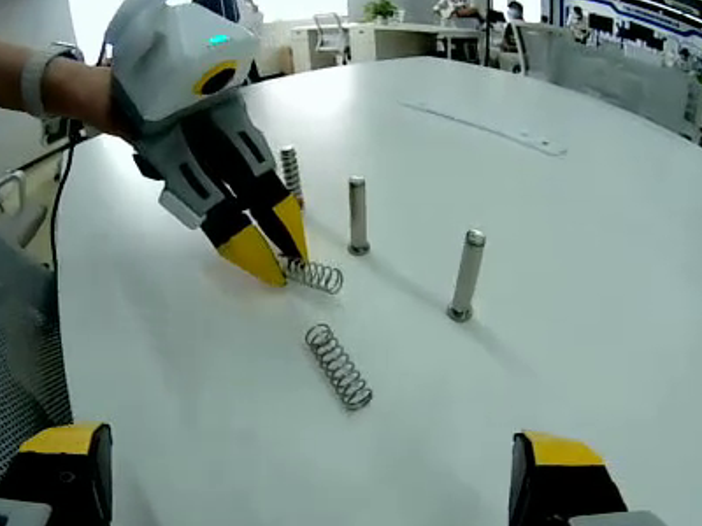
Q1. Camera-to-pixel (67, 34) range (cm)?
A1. Around 267.7 cm

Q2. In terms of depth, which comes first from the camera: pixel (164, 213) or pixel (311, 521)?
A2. Pixel (311, 521)

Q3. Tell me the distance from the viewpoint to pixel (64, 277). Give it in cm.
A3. Around 26.3 cm

